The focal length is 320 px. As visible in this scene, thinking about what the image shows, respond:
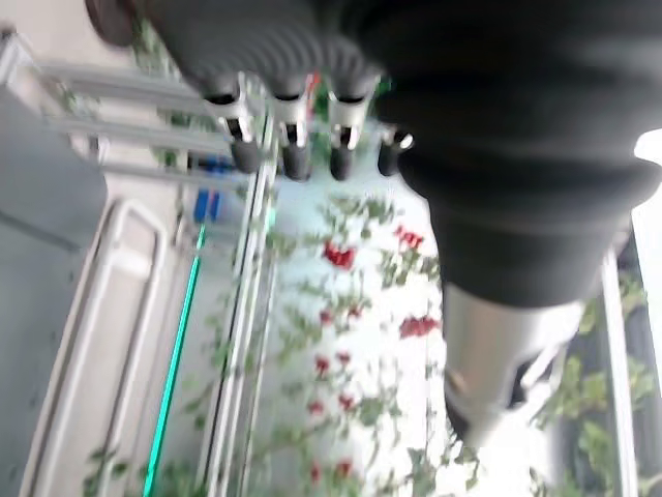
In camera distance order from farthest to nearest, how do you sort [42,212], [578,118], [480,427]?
[42,212] > [480,427] > [578,118]

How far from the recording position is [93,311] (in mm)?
1010

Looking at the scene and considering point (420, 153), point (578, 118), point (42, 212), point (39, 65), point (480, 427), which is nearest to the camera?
point (578, 118)

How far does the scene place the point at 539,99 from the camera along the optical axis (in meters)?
0.05

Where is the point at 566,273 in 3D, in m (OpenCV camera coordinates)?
(0.049, 0.001, 0.070)

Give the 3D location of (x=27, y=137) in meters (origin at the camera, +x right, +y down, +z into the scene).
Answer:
(-0.324, -0.135, 0.334)

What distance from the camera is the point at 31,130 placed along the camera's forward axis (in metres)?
0.34

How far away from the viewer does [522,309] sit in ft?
0.25

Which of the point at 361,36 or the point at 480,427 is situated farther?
the point at 480,427

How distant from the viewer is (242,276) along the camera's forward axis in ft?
2.18

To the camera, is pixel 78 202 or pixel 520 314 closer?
pixel 520 314

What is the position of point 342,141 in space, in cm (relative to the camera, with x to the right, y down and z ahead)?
(0.2, -6.3, 16.3)

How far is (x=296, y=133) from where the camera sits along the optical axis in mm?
160

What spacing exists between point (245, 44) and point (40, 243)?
43.9 cm

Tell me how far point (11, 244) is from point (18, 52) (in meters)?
0.57

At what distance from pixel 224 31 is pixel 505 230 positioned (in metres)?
0.08

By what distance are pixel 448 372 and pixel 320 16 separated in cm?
10.8

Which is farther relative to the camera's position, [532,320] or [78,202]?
[78,202]

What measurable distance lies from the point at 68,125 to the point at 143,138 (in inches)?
5.93

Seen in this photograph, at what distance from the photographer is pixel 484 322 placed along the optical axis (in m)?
0.09

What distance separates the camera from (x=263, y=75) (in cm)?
9.2

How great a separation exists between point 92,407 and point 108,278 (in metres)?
0.46

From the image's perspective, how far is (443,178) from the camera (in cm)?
7.0
